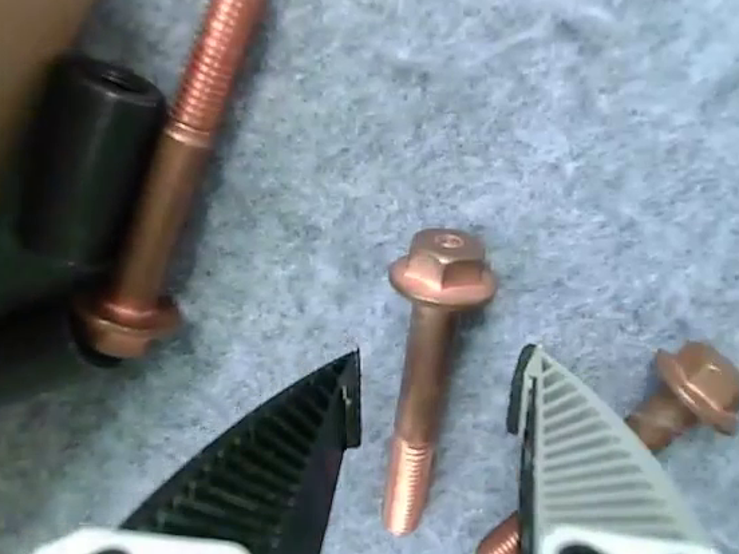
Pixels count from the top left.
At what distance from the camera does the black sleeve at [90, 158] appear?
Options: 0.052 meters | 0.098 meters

0.098 meters

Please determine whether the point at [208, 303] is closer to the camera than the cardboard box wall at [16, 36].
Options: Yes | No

No

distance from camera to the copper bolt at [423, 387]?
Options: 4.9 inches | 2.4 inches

4.9 inches

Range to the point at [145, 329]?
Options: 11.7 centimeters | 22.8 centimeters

11.7 centimeters

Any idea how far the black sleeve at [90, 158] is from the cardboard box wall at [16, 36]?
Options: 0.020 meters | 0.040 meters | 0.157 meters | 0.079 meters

0.020 meters

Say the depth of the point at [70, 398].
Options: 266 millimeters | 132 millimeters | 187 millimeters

132 millimeters

